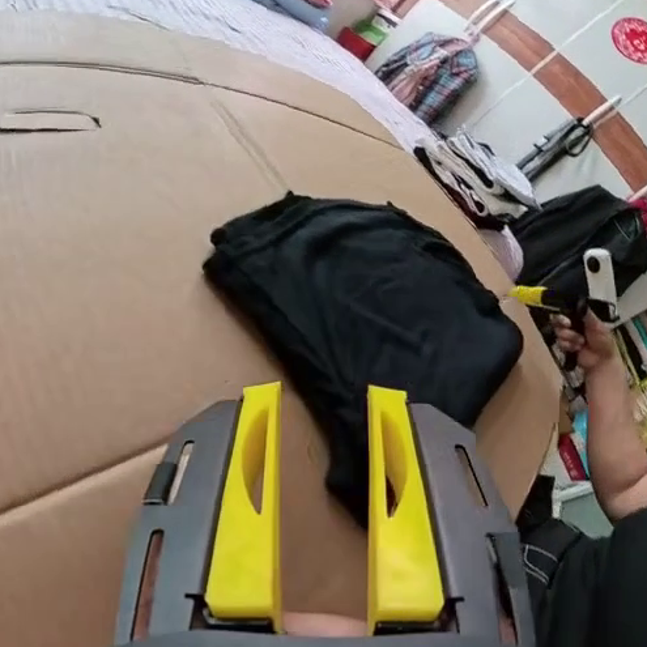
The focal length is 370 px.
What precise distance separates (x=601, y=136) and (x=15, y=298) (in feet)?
8.619

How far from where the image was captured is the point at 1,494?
0.125 m

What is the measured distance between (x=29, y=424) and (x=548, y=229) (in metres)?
2.362

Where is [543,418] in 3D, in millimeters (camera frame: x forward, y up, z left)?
(604, -164, -415)

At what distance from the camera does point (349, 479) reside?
0.818ft

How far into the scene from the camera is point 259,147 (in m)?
0.486

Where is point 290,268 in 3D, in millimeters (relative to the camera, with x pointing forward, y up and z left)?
(346, 52, 30)

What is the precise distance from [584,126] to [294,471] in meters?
2.527

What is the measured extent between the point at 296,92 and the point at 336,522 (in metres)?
0.853

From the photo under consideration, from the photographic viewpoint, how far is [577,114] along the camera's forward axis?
5.754 ft

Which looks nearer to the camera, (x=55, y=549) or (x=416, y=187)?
(x=55, y=549)

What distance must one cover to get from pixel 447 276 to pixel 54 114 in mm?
573

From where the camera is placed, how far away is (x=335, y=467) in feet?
0.841

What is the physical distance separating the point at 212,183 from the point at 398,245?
0.908 ft

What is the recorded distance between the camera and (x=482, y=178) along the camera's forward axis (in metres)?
1.025

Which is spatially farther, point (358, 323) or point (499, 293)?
point (499, 293)

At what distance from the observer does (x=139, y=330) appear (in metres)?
0.230

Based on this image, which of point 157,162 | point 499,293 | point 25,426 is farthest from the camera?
point 499,293

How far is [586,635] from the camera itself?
223mm

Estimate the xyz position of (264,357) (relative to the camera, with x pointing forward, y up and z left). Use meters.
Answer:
(0.283, -0.026, 0.046)

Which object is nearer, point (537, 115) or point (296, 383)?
point (296, 383)

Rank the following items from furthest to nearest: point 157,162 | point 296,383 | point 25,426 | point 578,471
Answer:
point 578,471 > point 157,162 > point 296,383 > point 25,426

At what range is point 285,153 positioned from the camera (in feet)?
1.715
